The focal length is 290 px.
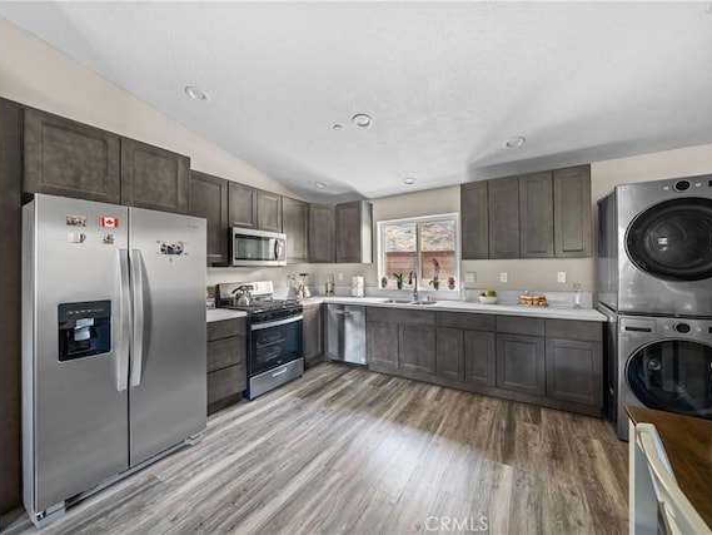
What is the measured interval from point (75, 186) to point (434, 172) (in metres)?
3.18

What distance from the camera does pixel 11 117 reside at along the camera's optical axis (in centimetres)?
175

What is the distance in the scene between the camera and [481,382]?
2936 millimetres

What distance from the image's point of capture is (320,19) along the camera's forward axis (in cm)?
178

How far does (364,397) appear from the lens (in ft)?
9.77

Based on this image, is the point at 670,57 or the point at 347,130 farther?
the point at 347,130

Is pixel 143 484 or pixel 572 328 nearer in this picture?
pixel 143 484

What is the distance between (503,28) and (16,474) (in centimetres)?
373

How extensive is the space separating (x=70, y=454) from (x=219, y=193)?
91.2 inches

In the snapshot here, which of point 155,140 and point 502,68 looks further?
point 155,140

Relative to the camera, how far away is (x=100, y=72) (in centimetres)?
254

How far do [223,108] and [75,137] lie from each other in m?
1.17

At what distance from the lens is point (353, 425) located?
2.47 meters

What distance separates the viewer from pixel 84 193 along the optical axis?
2005mm

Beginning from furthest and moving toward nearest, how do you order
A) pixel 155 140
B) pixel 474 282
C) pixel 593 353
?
pixel 474 282, pixel 155 140, pixel 593 353

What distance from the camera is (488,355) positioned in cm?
289

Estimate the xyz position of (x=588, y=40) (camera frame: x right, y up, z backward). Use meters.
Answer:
(1.35, 1.31, -1.65)

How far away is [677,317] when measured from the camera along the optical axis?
6.43 ft

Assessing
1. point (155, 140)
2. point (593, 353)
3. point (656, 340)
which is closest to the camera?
point (656, 340)

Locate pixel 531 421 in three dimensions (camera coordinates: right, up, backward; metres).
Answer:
(1.49, -1.30, -2.42)

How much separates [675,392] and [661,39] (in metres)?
2.27

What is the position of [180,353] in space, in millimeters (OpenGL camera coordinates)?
(-1280, -635, -2217)

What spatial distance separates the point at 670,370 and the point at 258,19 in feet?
11.9
